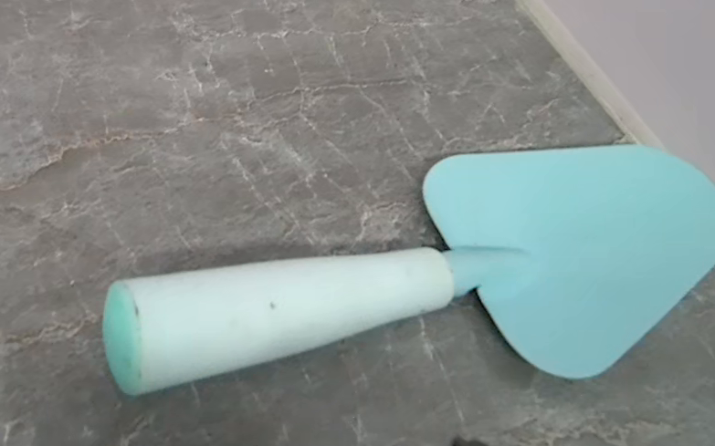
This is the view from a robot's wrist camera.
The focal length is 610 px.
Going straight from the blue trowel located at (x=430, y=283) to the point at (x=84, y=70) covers 14.1 cm.
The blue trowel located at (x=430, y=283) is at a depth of 20.0 cm.
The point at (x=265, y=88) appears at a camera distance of 24.0 cm.
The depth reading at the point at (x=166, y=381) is 14.8 cm.
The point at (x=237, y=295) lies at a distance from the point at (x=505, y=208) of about 11.2 cm.
